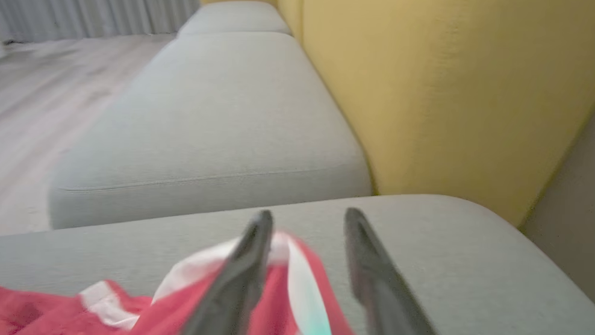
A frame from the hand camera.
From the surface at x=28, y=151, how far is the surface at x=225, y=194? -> approx. 48.7 in
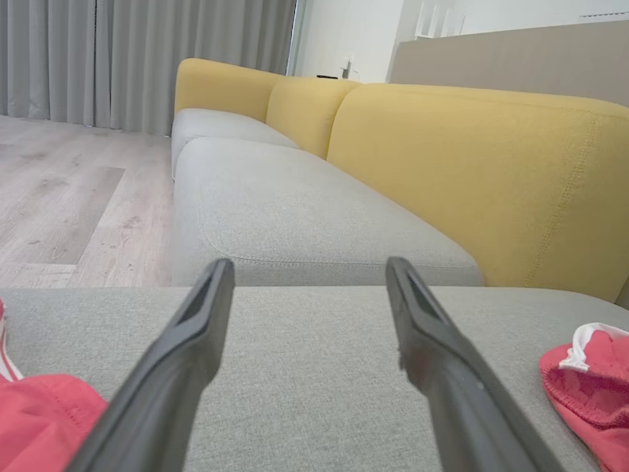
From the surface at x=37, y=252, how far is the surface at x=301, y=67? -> approx. 98.8 in
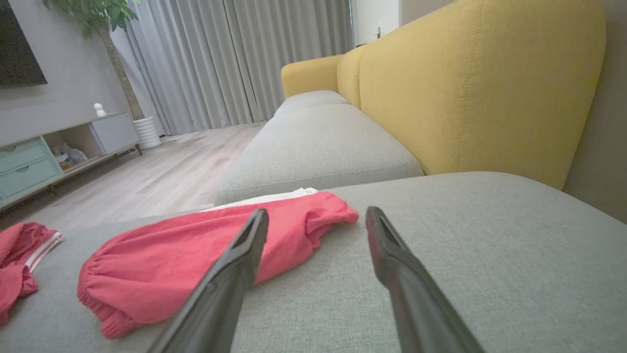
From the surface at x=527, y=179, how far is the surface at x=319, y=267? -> approx. 16.0 in
